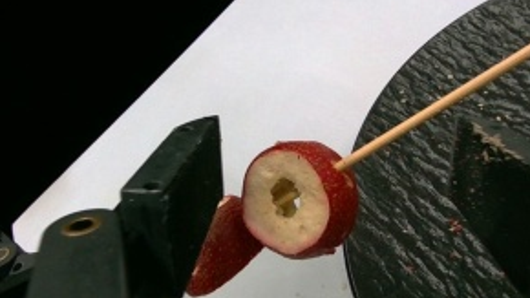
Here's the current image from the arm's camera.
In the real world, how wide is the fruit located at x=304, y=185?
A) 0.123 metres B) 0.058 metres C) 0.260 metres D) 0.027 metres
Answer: D
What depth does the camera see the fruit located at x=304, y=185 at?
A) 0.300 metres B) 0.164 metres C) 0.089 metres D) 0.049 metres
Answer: C
